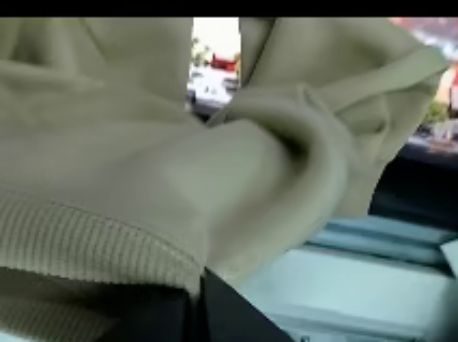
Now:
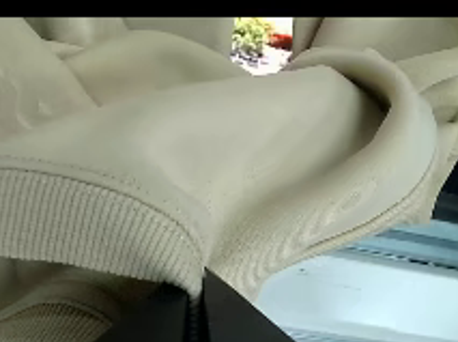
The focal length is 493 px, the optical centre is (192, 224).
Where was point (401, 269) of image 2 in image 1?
[343, 258]
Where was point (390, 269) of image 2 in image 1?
[334, 258]
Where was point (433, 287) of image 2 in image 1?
[372, 274]
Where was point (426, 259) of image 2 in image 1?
[365, 249]
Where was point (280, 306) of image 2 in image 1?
[240, 291]
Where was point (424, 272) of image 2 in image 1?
[364, 260]
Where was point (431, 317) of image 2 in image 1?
[371, 300]
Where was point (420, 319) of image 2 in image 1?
[362, 302]
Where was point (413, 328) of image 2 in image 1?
[357, 310]
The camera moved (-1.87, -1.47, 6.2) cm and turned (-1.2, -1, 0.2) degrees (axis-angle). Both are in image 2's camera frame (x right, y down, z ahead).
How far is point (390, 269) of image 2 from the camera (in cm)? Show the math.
Match in image 1: (334, 258)
Lens distortion: small
With the camera's turn undone = (334, 258) rotated by (1.2, 1, -0.2) degrees = (343, 247)
Parallax in x = 343 - 390 = -47 px
Pixels from centre = 343 - 192 = 151 px
Depth = (focal length * move right - pixels from centre * move ahead) / parallax = (493 * (-1.87) - 151 * 6.2) / (-47) = (-921.91 - 936.2) / (-47) = -1858.11 / (-47) = 39.5 cm
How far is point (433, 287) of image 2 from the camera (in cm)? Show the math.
Match in image 1: (372, 274)
Lens distortion: small
With the camera's turn undone = (372, 274) rotated by (1.2, 1, -0.2) degrees = (382, 263)
Parallax in x = 382 - 433 = -51 px
Pixels from centre = 382 - 192 = 190 px
Depth = (focal length * move right - pixels from centre * move ahead) / parallax = (493 * (-1.87) - 190 * 6.2) / (-51) = (-921.91 - 1178) / (-51) = -2099.91 / (-51) = 41.2 cm
